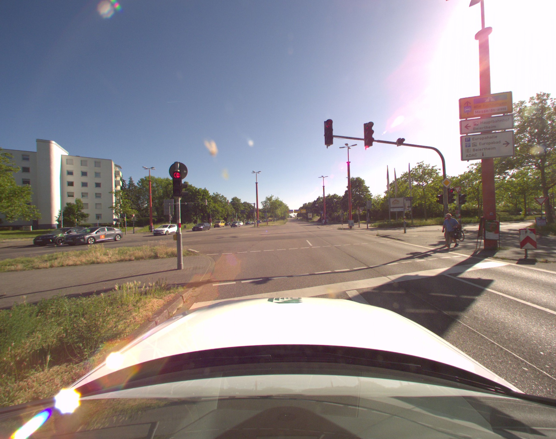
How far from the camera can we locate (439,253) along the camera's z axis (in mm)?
8916

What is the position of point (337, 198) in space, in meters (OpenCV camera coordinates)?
(19.42, -6.83, 72.04)

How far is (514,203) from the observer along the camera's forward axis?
234 feet

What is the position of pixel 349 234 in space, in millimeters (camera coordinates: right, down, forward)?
(6277, 1521, 19244)

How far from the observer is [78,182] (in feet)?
176

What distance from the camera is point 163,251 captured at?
9.56m

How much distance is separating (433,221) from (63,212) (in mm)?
80858

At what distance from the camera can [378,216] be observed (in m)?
66.0

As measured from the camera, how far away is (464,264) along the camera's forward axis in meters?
6.73

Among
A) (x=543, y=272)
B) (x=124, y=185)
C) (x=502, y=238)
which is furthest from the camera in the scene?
(x=124, y=185)

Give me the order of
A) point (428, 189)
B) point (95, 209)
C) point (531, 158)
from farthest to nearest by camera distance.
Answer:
point (95, 209), point (428, 189), point (531, 158)

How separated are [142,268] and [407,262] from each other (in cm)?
913

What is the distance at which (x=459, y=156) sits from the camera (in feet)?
32.1

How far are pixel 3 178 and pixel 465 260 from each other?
200 feet

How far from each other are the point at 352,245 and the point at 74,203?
7045cm

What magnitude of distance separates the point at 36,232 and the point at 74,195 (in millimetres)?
14657

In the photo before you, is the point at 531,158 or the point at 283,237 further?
the point at 531,158

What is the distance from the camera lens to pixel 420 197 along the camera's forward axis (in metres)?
36.2

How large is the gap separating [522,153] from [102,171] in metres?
82.2

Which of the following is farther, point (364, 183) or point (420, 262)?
point (364, 183)

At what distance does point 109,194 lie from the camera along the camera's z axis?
2230 inches

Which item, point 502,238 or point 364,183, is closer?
point 502,238

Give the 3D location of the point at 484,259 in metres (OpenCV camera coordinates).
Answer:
(7.14, 1.45, 7.35)
